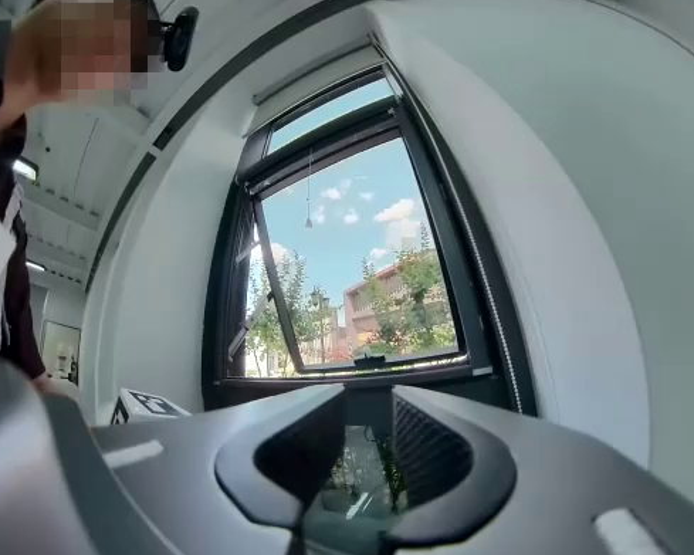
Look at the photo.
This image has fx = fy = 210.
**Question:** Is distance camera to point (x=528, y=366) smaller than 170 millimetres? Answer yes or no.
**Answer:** No

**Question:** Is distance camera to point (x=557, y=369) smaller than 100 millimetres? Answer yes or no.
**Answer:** No

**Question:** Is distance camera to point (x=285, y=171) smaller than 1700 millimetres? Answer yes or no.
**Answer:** Yes

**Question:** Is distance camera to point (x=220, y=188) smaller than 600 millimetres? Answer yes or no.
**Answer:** No

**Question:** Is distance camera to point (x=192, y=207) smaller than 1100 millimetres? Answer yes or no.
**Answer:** Yes

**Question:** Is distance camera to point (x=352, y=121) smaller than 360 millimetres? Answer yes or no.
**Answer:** No

